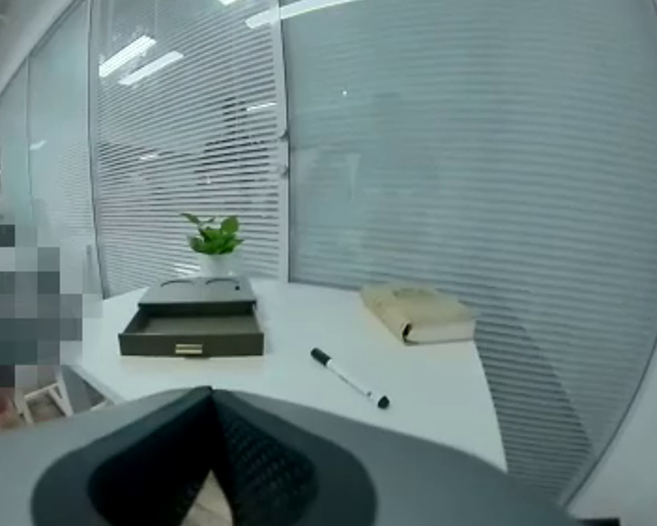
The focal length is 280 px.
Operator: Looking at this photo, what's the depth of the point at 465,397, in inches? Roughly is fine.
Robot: approx. 15 in
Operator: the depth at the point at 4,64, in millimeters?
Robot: approx. 1109 mm
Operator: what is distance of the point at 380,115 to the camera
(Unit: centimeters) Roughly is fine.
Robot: approx. 70 cm
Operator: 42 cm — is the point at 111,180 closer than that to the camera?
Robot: no
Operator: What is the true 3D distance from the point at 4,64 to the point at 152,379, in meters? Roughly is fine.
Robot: approx. 3.47 m
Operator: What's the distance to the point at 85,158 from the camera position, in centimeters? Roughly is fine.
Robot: approx. 100 cm
